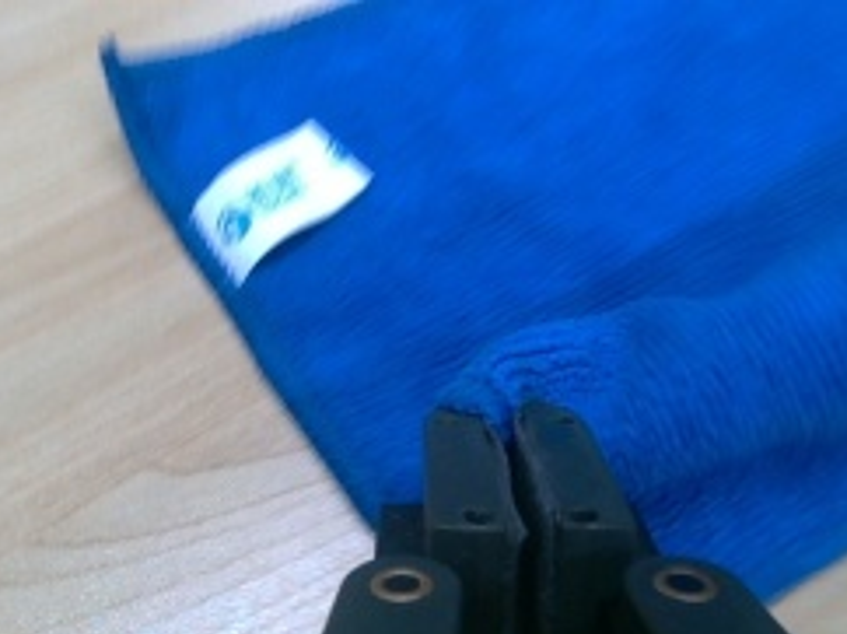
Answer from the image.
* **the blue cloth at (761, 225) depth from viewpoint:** 162 millimeters.
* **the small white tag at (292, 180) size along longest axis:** 35 millimeters.
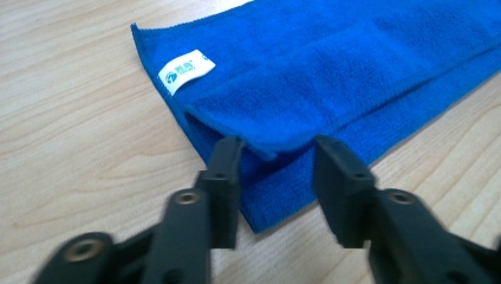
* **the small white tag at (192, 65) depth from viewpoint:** 167 millimeters.
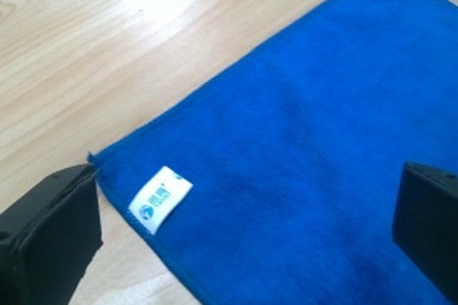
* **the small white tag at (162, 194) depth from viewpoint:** 194 millimeters.
